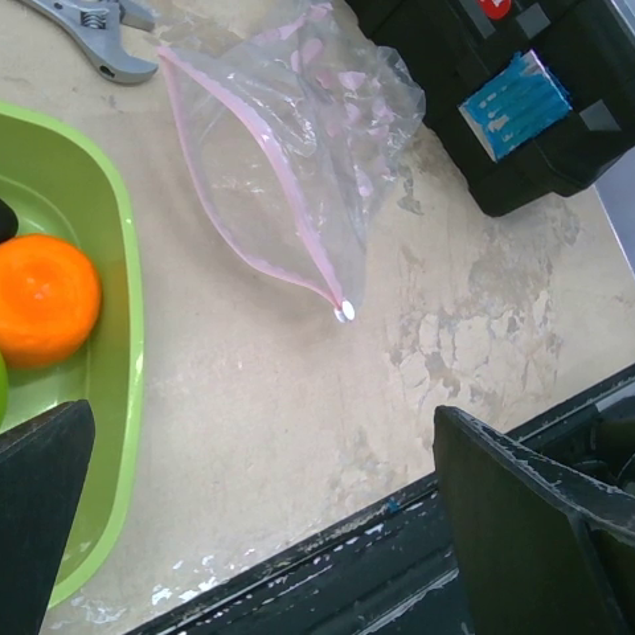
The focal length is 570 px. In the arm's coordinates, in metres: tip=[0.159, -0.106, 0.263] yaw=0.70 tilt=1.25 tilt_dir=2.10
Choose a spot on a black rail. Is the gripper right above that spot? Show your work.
Black rail: pixel (409, 556)
Spot straight below the gripper: (114, 476)
Offset right in the picture ≈ 0.255 m
Offset up in the picture ≈ -0.042 m
Picture right, in the arm's axes = (cos(yaw), sin(yaw)) = (cos(0.70), sin(0.70)) = (0.765, 0.644)
Picture up, in the arm's axes = (-sin(yaw), cos(yaw)) = (-0.644, 0.765)
Move = offset right * picture right + offset up * picture up = 0.255 * (0.765, 0.644) + (-0.042) * (-0.644, 0.765) = (0.222, 0.132) m
Goal = tip + move = (0.159, -0.106) + (0.222, 0.132) = (0.381, 0.026) m
Length of the move = sqrt(0.222^2 + 0.132^2) = 0.258 m
Lined up (within 0.02 m)? 0.258 >= 0.02, so no
